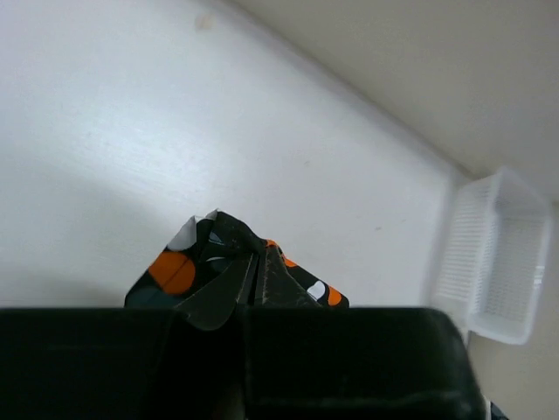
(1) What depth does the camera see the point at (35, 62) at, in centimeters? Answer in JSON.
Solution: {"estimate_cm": 40.0}
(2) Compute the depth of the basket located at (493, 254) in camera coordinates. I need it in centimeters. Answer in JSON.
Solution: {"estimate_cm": 86.8}
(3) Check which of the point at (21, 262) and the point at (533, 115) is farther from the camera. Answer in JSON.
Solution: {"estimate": "point at (533, 115)"}
